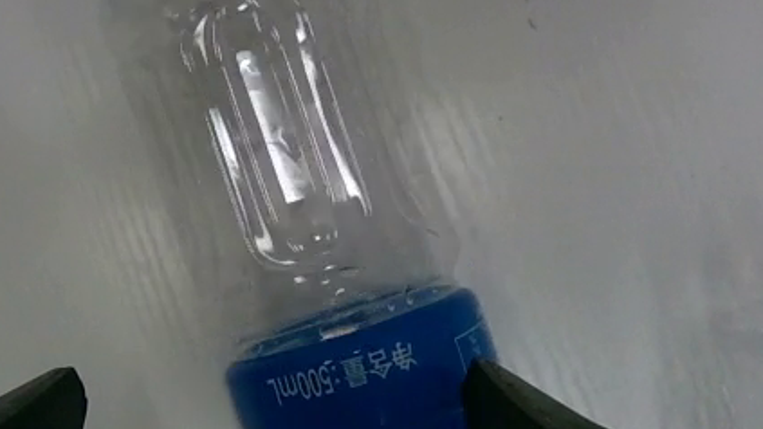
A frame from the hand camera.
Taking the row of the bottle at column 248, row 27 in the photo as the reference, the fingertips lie below it.
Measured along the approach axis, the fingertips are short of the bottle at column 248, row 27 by 11.0 centimetres.
